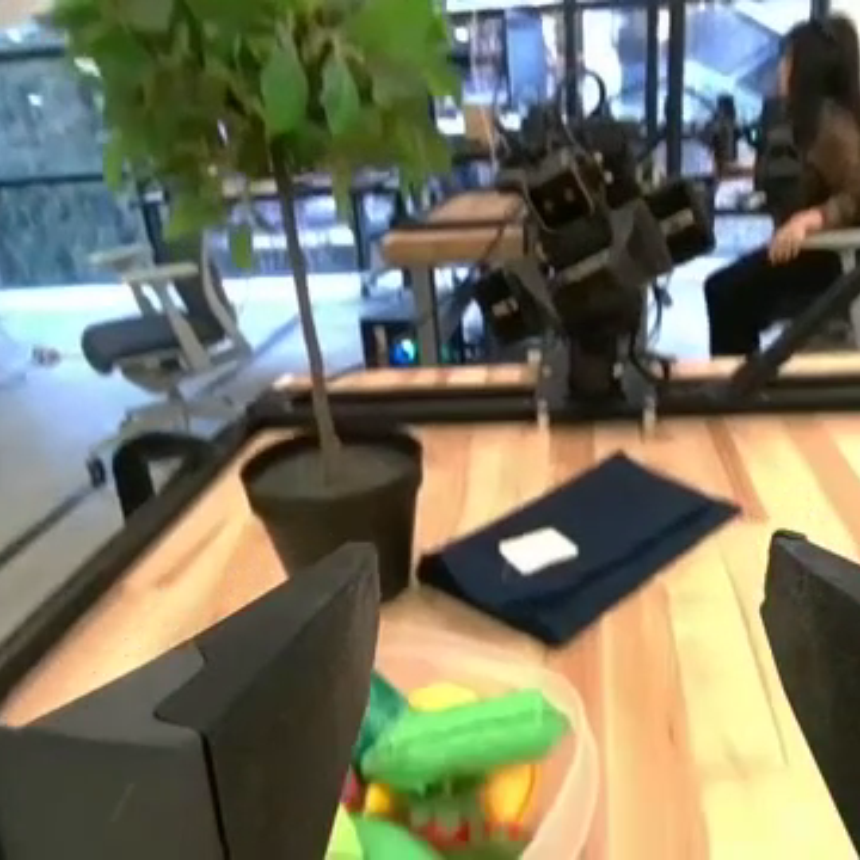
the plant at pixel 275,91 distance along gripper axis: 12.2 in
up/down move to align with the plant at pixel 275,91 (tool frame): Up by 3.4 in
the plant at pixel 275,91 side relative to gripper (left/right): Left
